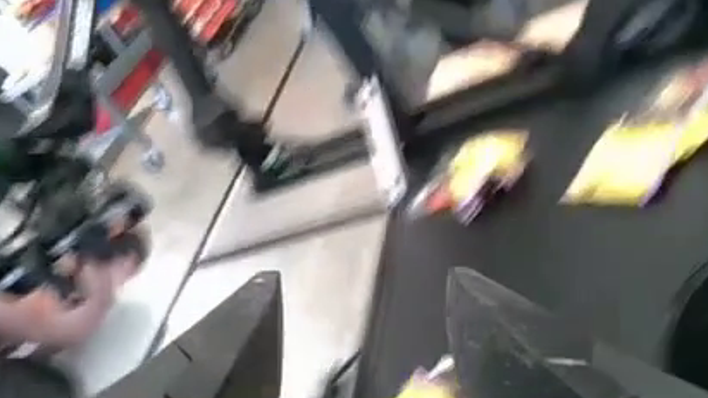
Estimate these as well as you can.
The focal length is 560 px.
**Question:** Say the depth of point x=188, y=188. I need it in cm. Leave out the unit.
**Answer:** 332.2

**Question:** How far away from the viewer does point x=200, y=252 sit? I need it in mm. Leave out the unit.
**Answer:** 2643

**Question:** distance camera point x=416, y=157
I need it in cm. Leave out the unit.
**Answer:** 72.2

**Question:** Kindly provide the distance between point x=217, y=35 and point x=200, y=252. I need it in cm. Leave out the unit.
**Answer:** 250.9

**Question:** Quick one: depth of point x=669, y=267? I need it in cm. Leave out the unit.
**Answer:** 43.5

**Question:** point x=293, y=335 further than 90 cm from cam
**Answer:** yes

